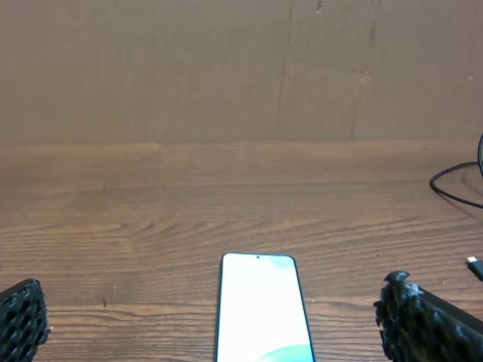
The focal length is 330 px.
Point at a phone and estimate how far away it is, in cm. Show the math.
Pixel: (264, 326)
Endpoints: (218, 307), (304, 307)
Size in the image = 304 - 218 = 86 px
Actual size: about 7.5 cm
Distance from the camera = focal length * actual size / size in the image = 330 * 7.5 / 86 = 28.8 cm
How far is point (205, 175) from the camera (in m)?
0.507
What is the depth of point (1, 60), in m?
0.549
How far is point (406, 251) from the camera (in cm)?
35.5
